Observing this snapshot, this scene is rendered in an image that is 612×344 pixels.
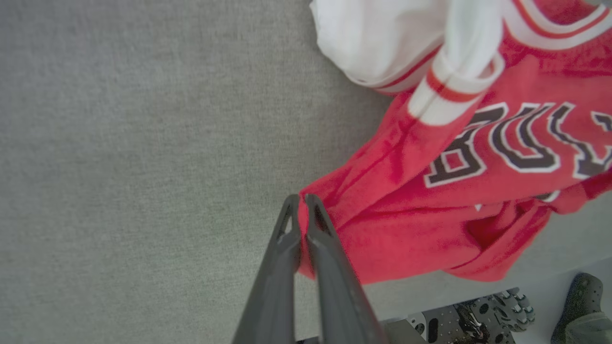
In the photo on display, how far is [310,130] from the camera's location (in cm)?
13.8

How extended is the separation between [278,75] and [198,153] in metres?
0.063

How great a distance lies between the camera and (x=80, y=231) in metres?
0.133

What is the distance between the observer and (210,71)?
0.412ft

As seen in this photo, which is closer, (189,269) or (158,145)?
(158,145)

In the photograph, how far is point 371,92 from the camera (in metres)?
0.138

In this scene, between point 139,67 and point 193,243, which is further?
point 193,243

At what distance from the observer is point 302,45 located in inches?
5.07

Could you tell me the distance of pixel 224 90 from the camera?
0.419ft

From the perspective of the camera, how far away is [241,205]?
5.60 inches

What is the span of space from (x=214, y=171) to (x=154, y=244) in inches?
2.37

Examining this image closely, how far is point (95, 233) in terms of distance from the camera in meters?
0.134

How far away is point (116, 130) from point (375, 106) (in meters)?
0.145

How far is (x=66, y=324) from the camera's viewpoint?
0.145 meters

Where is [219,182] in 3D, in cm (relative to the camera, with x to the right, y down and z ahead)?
(-5.0, 1.0, 13.7)

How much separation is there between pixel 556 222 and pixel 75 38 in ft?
1.156

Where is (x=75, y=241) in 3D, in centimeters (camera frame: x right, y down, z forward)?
(-13.7, 4.5, 13.4)

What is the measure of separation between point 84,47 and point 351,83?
0.143 m

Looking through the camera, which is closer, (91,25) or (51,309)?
(91,25)

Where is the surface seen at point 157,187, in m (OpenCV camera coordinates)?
(-0.084, 0.013, 0.133)

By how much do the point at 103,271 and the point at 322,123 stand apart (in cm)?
16.3
